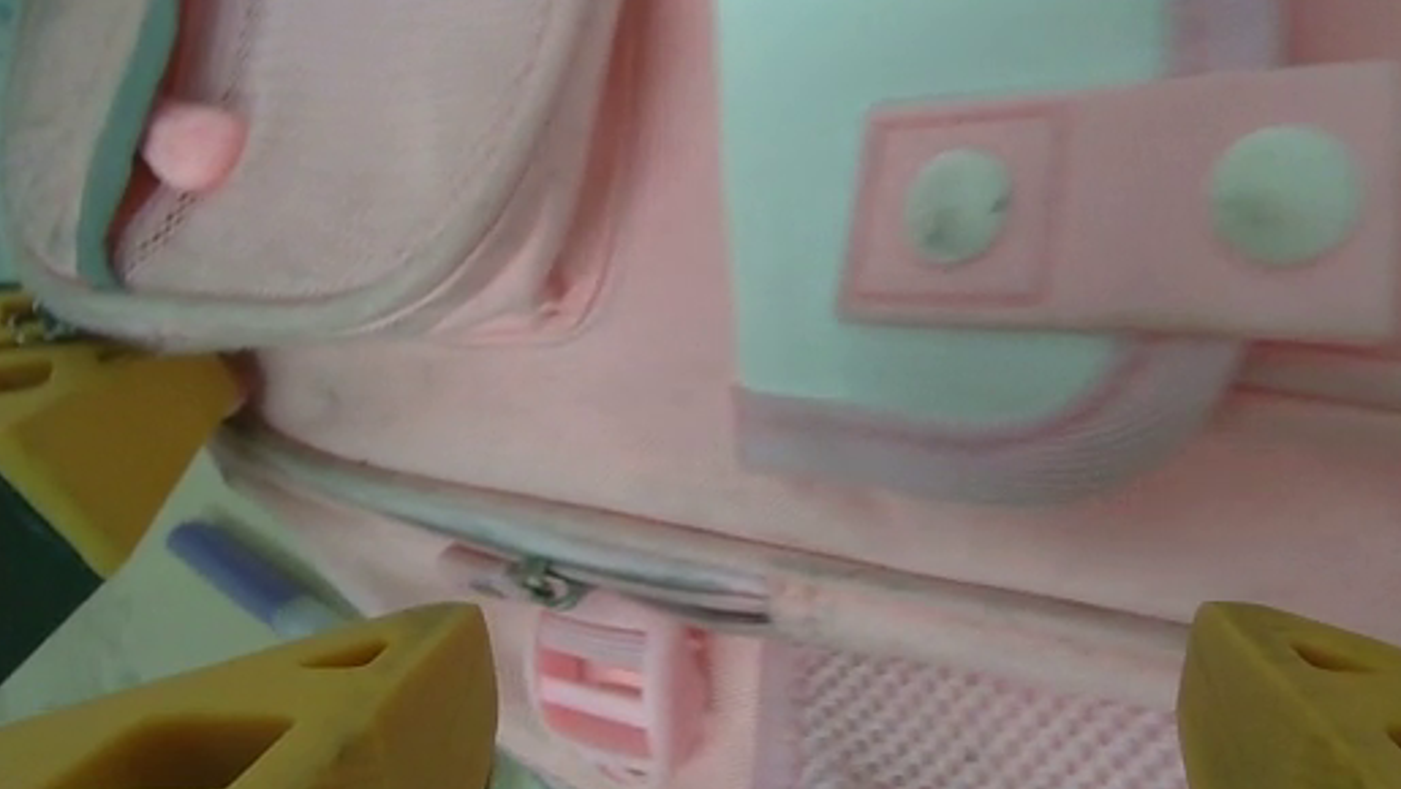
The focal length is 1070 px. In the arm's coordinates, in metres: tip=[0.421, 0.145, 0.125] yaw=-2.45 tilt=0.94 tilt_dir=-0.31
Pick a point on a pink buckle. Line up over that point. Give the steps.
Pink buckle: at (616, 684)
Where the gripper would land: (1103, 632)
Gap right in the picture ≈ -0.087 m
Gap up in the picture ≈ -0.011 m
Picture right, in the arm's axes = (cos(yaw), sin(yaw)) = (cos(-2.45), sin(-2.45)) = (-0.770, -0.638)
Picture up, in the arm's axes = (-sin(yaw), cos(yaw)) = (0.638, -0.770)
Move = gap right × picture right + gap up × picture up = -0.087 × (-0.770, -0.638) + (-0.011) × (0.638, -0.770) = (0.060, 0.064) m
New position = tip + move = (0.421, 0.145) + (0.060, 0.064) = (0.481, 0.209) m
Distance to move = √(0.060² + 0.064²) = 0.088 m
Lined up to begin with (within 0.02 m)? 0.088 ≥ 0.02, so no
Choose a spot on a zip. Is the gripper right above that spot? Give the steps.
Zip: at (539, 580)
Where the gripper would land: (1103, 632)
Gap right in the picture ≈ -0.095 m
Gap up in the picture ≈ 0.006 m
Picture right, in the arm's axes = (cos(yaw), sin(yaw)) = (cos(-2.45), sin(-2.45)) = (-0.770, -0.638)
Picture up, in the arm's axes = (-sin(yaw), cos(yaw)) = (0.638, -0.770)
Move = gap right × picture right + gap up × picture up = -0.095 × (-0.770, -0.638) + 0.006 × (0.638, -0.770) = (0.077, 0.056) m
New position = tip + move = (0.421, 0.145) + (0.077, 0.056) = (0.498, 0.201) m
Distance to move = √(0.077² + 0.056²) = 0.095 m
Lined up (within 0.02 m)? 0.095 ≥ 0.02, so no
